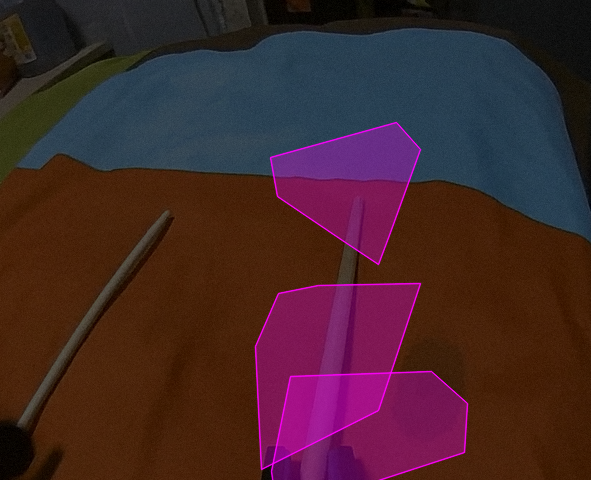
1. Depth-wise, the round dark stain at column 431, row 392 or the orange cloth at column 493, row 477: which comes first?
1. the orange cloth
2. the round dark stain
1
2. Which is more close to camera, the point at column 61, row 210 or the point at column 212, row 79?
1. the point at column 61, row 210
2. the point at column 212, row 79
1
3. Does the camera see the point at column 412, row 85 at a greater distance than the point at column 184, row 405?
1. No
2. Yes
2
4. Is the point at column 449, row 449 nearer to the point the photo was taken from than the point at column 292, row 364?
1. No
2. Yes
2
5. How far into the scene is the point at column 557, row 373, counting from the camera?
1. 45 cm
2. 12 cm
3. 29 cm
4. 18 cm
2
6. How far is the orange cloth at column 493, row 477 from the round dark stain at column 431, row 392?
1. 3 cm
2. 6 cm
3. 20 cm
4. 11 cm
1
